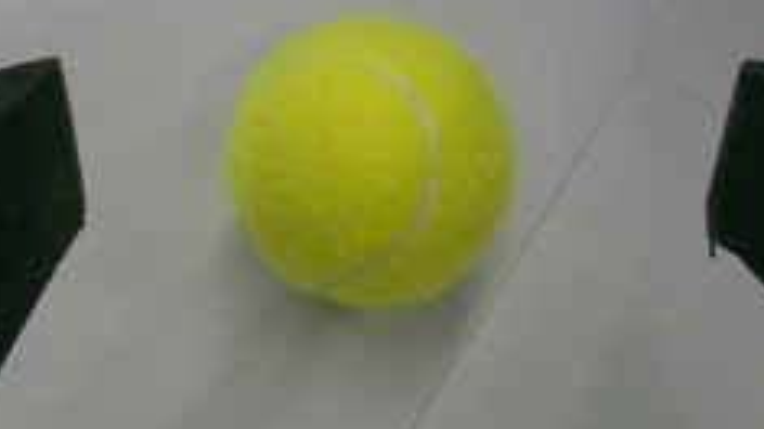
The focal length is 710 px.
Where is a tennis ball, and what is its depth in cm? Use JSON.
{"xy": [368, 160], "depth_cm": 13.5}
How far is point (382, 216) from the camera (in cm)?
13.6
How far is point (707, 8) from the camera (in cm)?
25.7
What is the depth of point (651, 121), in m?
0.227
